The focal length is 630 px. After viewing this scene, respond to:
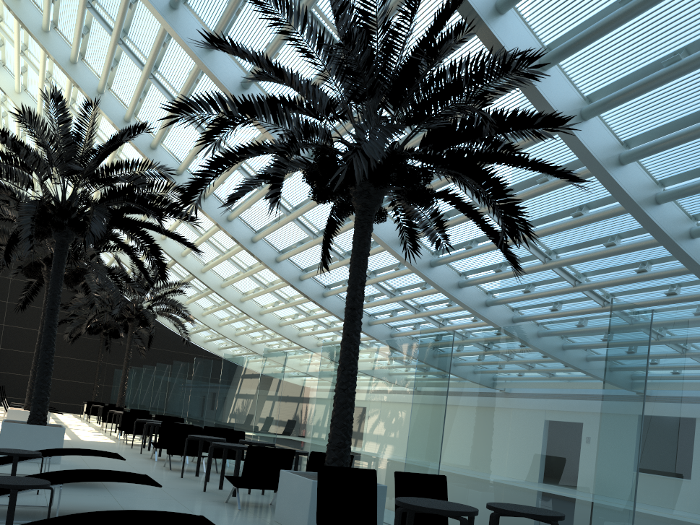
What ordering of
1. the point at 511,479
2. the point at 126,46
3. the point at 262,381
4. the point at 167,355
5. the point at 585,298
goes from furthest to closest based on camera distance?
the point at 167,355 → the point at 126,46 → the point at 585,298 → the point at 262,381 → the point at 511,479

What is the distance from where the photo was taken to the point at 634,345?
5370 mm

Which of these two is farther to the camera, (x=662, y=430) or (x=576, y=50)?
(x=576, y=50)

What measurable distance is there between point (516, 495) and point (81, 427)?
19525 mm

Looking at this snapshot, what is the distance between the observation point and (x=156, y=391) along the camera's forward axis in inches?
882

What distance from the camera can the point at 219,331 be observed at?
103ft

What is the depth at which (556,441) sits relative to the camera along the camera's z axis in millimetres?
6055

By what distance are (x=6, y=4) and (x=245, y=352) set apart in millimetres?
21187

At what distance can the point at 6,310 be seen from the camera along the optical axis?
3296 cm

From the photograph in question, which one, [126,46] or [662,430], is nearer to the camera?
[662,430]

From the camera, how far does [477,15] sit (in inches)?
353

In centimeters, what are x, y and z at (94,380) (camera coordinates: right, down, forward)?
(-1297, 591, 3145)

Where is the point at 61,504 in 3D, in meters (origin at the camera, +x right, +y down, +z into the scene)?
(-3.36, 2.78, 6.93)

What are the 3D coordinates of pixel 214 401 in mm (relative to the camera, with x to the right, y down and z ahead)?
(-3745, 3793, 16948)

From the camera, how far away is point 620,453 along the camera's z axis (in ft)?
16.8

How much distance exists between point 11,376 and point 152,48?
2428cm

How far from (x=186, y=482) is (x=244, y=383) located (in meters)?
4.88

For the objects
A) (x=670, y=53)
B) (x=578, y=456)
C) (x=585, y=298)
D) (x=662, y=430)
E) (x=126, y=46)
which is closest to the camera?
(x=662, y=430)

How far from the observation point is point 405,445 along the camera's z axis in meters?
8.35

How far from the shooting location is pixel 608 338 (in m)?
5.26

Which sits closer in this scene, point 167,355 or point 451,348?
point 451,348

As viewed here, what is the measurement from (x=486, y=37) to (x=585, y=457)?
19.3 feet

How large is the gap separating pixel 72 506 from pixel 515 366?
529 cm
